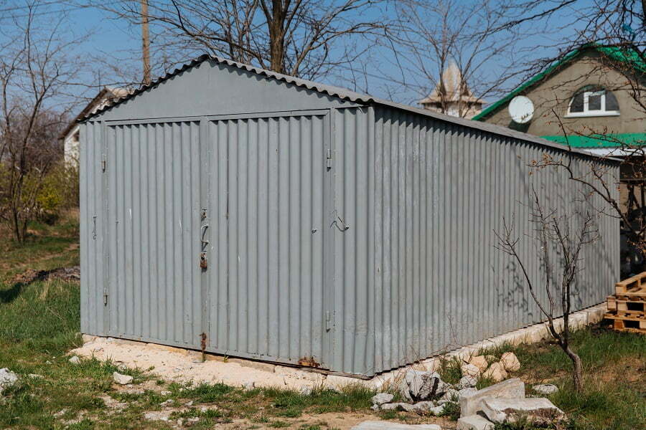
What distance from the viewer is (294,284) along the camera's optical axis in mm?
7121

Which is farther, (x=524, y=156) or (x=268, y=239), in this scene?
(x=524, y=156)

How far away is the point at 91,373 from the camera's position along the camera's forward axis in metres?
7.43

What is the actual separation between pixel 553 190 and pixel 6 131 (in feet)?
49.3

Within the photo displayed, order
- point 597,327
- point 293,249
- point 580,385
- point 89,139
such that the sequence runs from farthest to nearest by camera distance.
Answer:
point 597,327 → point 89,139 → point 293,249 → point 580,385

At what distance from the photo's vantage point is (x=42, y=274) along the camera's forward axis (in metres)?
14.2

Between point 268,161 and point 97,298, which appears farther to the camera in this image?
point 97,298

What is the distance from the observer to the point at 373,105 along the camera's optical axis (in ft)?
21.6

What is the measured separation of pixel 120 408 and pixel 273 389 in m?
1.41

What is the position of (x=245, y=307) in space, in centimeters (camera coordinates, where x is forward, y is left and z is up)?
(750, 83, -100)

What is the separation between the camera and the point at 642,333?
31.4 ft

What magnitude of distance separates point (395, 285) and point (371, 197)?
97 centimetres

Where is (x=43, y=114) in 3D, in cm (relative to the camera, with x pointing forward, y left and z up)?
(2081, 838, 302)

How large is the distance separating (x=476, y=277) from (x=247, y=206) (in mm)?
2937

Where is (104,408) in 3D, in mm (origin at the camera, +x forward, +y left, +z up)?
(6285, 1979, -1758)

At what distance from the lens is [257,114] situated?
7395 mm

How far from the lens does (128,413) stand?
6.10 meters

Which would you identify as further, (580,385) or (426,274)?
(426,274)

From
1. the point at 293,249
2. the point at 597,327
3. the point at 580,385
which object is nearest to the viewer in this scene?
the point at 580,385

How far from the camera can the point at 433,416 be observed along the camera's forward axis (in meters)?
5.78

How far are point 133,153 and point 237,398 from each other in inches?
137

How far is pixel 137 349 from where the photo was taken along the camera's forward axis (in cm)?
829

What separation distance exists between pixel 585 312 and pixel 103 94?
1321 centimetres
